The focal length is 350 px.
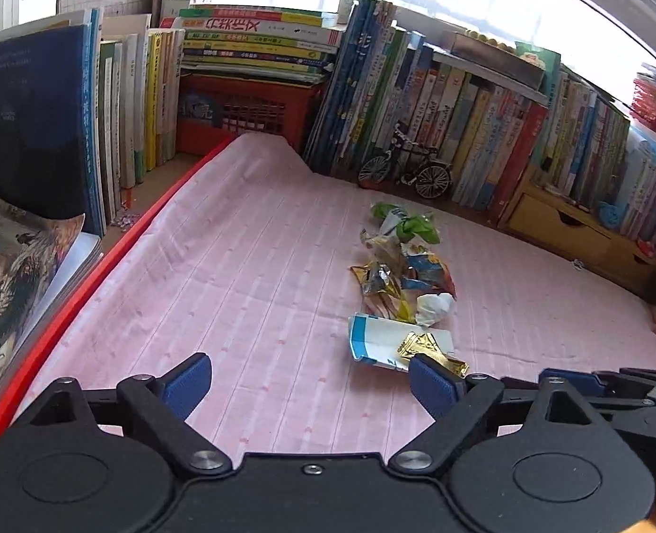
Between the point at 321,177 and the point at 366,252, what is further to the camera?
the point at 321,177

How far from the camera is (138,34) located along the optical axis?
32.3cm

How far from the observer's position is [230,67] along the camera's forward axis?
0.458 metres

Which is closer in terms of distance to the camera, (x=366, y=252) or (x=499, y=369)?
(x=499, y=369)

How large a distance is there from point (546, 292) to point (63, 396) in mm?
574

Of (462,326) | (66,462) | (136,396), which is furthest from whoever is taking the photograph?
(462,326)

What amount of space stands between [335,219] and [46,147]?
36.6 cm

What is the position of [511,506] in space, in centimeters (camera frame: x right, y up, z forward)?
(3.1, -3.9, 4.3)

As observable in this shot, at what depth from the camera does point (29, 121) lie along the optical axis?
23.4cm

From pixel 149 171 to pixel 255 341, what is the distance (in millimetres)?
346

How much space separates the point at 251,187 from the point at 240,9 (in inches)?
11.27

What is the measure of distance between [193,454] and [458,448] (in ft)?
0.179

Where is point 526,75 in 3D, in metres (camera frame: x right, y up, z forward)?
(0.330, 0.314, 0.453)

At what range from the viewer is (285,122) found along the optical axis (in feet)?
1.675

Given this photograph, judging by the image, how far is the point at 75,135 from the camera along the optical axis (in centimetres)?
25.2

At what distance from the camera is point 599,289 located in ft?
1.734

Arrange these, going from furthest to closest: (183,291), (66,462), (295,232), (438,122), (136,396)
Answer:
(438,122)
(295,232)
(183,291)
(136,396)
(66,462)

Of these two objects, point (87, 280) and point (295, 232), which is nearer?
point (87, 280)

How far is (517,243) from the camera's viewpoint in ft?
1.819

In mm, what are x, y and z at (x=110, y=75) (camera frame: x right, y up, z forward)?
(-231, 208, 286)

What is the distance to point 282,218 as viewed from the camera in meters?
0.450

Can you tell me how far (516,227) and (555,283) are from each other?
13.0cm

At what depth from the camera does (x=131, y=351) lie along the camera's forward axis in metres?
0.265
